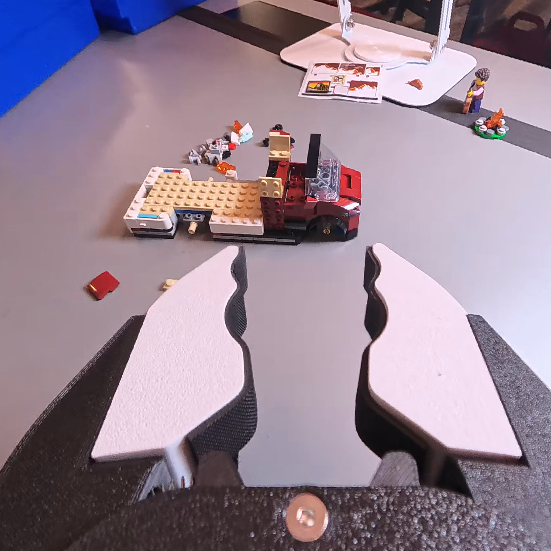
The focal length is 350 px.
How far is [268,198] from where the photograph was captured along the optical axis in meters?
0.248

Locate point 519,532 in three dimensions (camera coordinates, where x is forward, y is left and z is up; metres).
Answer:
(0.046, -0.034, -0.035)

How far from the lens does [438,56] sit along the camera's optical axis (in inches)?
16.69

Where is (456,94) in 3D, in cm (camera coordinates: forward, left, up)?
(39.2, -21.8, 21.4)

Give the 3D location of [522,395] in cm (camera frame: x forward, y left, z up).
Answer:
(6.7, -5.1, -2.4)

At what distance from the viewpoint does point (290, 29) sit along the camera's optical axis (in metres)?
0.533

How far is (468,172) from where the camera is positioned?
1.015 ft

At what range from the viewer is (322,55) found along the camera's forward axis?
1.526 feet

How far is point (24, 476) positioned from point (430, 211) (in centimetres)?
29.5

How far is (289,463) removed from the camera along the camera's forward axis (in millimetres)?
185

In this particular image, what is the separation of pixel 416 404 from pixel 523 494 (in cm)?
2.1

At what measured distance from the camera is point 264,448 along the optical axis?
19.1cm

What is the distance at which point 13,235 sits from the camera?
307mm

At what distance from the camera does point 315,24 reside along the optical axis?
1.779ft
